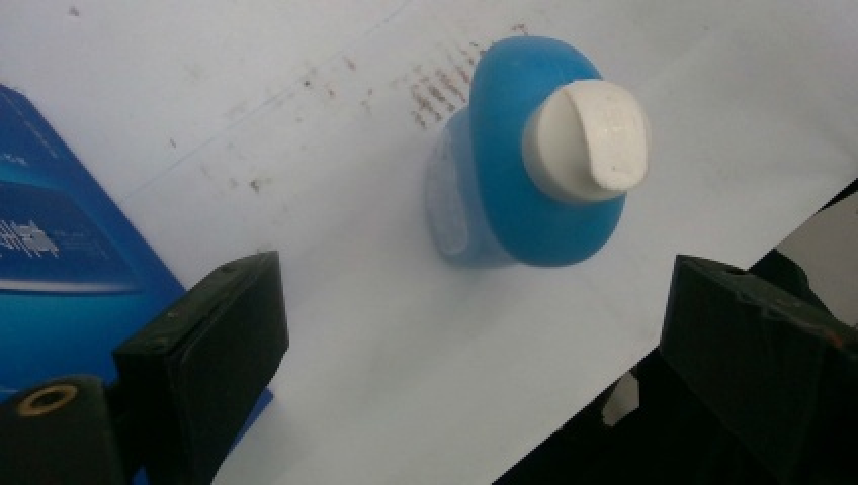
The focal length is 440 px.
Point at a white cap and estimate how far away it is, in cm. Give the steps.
Location: (585, 146)
Edge pixels: (523, 140), (648, 140)
Span in the image = 648 − 523 = 125 px
Physical span ≈ 3.2 cm
Distance = focal length × physical span ÷ span in the image = 440 × 3.2 ÷ 125 = 11.3 cm
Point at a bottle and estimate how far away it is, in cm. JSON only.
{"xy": [537, 166], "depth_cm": 12.0}
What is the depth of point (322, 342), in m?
0.290
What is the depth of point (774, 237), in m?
0.332
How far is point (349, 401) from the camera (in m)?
0.292
